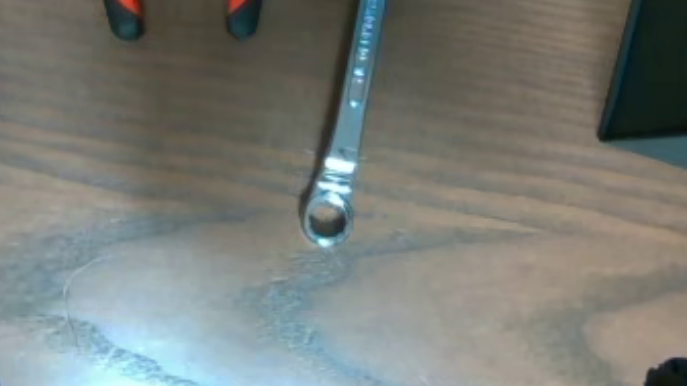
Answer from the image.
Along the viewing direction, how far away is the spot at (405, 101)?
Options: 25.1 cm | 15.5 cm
25.1 cm
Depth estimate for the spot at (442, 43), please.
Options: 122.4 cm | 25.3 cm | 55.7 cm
25.3 cm
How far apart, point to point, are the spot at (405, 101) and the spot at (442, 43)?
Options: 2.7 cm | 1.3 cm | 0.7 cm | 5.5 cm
2.7 cm
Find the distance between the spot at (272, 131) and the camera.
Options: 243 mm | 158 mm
243 mm
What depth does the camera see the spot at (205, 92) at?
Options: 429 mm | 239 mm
239 mm
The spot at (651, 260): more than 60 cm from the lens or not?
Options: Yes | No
No
